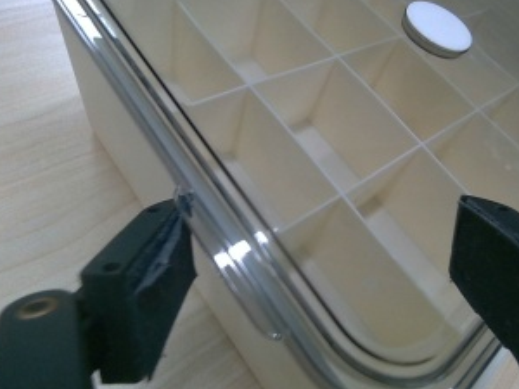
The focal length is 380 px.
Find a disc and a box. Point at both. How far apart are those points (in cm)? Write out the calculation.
Disc: at (436, 30), depth ≈ 17.8 cm
Box: at (334, 118), depth ≈ 21.1 cm
Gap across the image ≈ 5.7 cm
Depth gap = 21.1 - 17.8 = 3.3 cm
Straight-line distance = sqrt(gap across the image^2 + depth gap^2) = sqrt(5.7^2 + 3.3^2) = 6.6 cm
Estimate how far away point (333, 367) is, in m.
0.082
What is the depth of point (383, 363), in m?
0.084
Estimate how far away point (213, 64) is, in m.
0.176
